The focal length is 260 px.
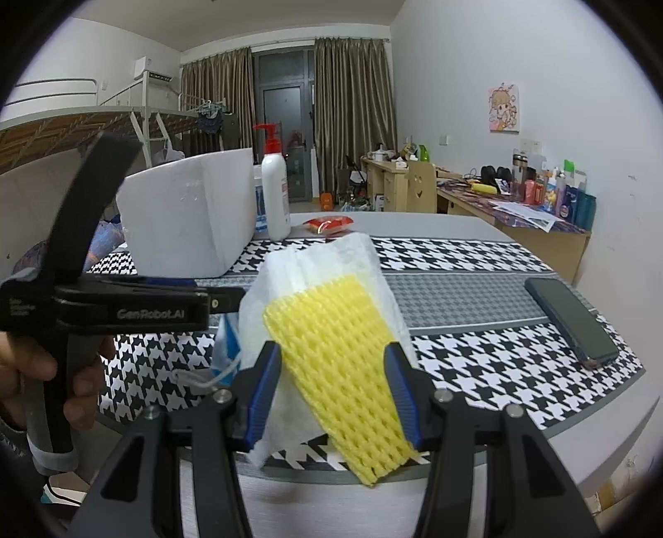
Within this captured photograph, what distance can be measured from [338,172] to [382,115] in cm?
115.4

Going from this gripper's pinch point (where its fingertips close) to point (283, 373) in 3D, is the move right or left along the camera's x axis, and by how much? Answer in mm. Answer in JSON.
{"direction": "left", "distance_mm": 26}

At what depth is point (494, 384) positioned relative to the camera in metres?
0.15

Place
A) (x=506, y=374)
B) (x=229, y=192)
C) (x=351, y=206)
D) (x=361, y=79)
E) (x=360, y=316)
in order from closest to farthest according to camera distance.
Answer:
(x=360, y=316) < (x=506, y=374) < (x=229, y=192) < (x=351, y=206) < (x=361, y=79)

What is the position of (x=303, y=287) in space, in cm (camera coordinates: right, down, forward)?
(-1.7, 0.3, 15.1)

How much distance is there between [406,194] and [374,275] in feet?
5.71

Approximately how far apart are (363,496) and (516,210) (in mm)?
893

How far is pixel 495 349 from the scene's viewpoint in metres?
0.19

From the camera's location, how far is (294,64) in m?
2.80

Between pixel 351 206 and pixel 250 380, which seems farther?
pixel 351 206

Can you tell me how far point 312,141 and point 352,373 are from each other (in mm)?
4007

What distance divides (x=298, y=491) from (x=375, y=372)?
0.266 ft

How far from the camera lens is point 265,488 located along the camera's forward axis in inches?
4.00

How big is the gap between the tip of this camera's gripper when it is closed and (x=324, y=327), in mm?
14

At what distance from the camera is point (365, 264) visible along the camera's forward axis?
164mm

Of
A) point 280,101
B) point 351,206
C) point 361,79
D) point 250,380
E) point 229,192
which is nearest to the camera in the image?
point 250,380

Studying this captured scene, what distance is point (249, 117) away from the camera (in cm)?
305.1

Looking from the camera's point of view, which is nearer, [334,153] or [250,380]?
[250,380]

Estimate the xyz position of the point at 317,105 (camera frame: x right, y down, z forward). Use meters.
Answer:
(-0.209, -2.557, 3.032)

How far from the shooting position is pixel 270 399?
9.2cm

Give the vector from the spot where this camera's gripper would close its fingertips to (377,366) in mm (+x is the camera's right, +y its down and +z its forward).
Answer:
(22, 7, -6)

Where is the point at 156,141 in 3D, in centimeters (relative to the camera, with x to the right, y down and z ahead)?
(-145.2, -116.5, 148.8)

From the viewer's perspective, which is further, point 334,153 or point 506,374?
point 334,153

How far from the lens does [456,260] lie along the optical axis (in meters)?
0.34

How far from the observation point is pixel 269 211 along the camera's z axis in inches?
15.38

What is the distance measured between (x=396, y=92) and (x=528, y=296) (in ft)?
12.57

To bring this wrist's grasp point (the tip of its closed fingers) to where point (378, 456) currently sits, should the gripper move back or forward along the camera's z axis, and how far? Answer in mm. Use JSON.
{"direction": "back", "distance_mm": 29}
